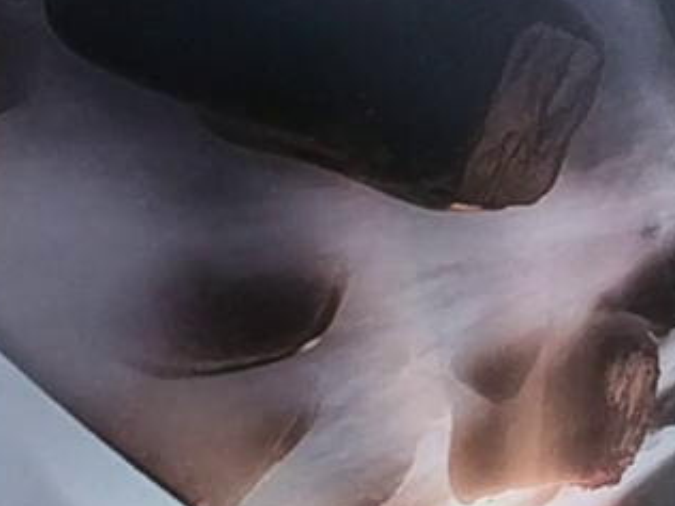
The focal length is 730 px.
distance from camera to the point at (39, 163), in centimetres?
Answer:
10.7
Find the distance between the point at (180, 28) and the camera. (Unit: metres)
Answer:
0.119
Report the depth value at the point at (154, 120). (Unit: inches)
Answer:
4.6
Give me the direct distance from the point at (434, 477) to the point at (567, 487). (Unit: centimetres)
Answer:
4.4
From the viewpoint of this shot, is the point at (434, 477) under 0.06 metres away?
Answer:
No.
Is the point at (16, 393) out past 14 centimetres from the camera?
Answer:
No.
